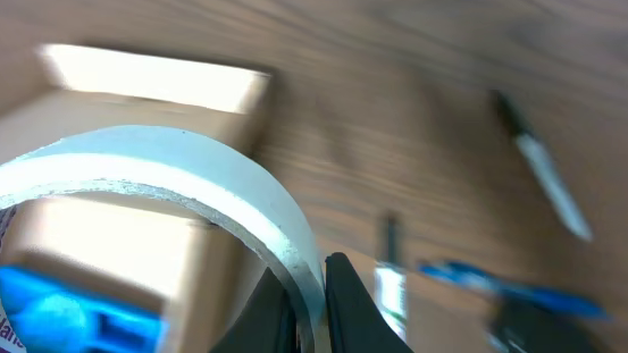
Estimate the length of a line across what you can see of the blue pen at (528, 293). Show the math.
True size ≈ 14.8 cm
Edge pixels: (421, 263), (606, 316)
Apparent size = sqrt((606 - 421)^2 + (316 - 263)^2) = 192 px
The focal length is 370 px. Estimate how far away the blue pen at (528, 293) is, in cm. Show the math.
Depth = focal length * true size / apparent size = 370 * 14.8 / 192 = 28.5 cm
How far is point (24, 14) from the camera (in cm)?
36.0
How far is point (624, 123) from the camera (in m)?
0.321
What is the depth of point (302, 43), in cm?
34.6
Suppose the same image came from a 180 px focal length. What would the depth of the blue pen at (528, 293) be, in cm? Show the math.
Depth = focal length * true size / apparent size = 180 * 14.8 / 192 = 13.9 cm
